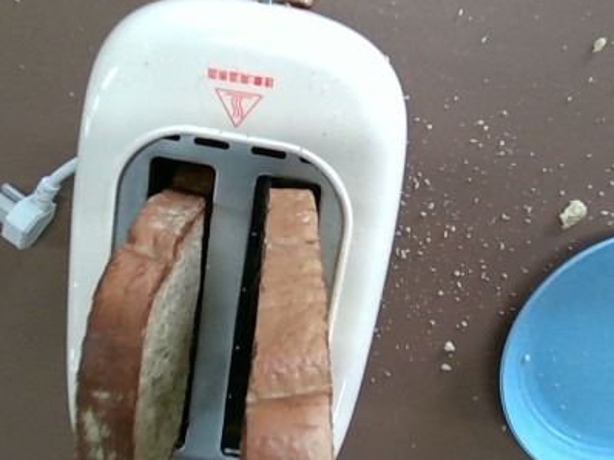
Camera distance of point x=492, y=181? (in metres) Roughly is fine. Answer: approx. 0.38 m
What's the depth to point x=576, y=374? (in metres) Roughly is fine. Answer: approx. 0.41 m
Tell me the distance from the viewpoint to point x=136, y=287. (in metres) Roughly is fine. Answer: approx. 0.18 m
How far does point x=400, y=249 sit from point x=136, y=287? (in metres) Roughly is fine. Answer: approx. 0.25 m
How far does the camera sit from point x=367, y=241? (in metres) Roughly is fine. Answer: approx. 0.23 m
